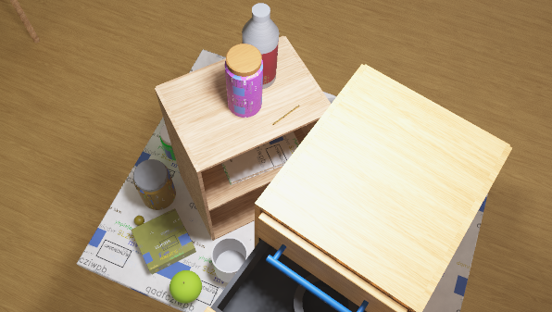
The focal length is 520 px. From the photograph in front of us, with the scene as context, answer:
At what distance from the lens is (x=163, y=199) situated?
1.235m

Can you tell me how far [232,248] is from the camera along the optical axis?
1231mm

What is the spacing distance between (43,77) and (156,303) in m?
1.207

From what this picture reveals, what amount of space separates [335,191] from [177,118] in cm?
34.9

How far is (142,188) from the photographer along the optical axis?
3.854ft

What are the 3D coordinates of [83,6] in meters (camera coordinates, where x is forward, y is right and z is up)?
(2.598, -0.974, 0.760)

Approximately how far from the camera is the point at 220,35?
2547 millimetres

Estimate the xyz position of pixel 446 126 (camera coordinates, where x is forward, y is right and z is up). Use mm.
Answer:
(822, 270, 47)

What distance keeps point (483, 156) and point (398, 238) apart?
0.648 feet

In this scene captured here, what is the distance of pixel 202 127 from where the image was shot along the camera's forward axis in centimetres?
94.1

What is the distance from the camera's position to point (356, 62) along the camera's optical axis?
2506mm

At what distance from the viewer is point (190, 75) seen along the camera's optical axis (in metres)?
0.992

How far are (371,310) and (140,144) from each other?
168.7cm

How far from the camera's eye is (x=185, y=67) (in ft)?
8.049

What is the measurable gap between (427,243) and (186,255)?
2.177 ft

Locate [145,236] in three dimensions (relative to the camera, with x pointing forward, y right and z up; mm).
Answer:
(1217, -309, -191)

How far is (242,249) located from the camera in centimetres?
120.1
